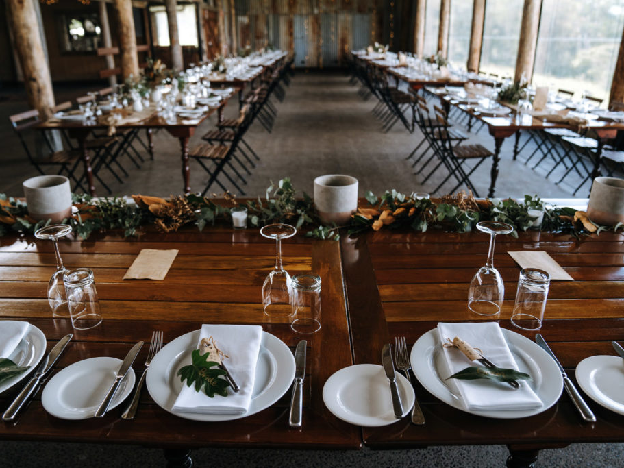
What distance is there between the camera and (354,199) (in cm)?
212

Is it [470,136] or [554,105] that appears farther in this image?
[470,136]

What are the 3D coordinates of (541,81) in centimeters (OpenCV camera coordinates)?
(449, -299, 939)

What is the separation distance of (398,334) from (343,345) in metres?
0.16

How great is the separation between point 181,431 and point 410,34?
20.5m

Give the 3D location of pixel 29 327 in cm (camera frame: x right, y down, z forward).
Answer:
(-79, 26, 132)

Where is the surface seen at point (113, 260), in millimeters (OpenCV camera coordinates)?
(-776, 102, 1854)

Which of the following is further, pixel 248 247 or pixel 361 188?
pixel 361 188

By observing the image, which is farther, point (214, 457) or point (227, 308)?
point (214, 457)

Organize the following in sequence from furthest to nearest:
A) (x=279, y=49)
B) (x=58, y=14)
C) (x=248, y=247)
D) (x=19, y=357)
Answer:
(x=279, y=49)
(x=58, y=14)
(x=248, y=247)
(x=19, y=357)

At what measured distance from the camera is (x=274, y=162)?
22.5 ft

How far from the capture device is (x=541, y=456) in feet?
6.67

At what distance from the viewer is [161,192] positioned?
5.42 m

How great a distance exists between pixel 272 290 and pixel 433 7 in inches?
750

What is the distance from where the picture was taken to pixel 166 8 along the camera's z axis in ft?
39.5

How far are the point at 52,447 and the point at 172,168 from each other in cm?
479

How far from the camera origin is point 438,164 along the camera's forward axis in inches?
242

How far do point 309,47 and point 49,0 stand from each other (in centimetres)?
1301

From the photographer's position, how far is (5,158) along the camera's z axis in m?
7.13

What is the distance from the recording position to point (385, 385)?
1.13 metres

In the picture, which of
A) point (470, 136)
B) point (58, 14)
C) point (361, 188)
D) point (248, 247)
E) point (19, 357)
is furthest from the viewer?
point (58, 14)

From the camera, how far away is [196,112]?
5.48 meters

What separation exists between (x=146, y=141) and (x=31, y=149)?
173 cm
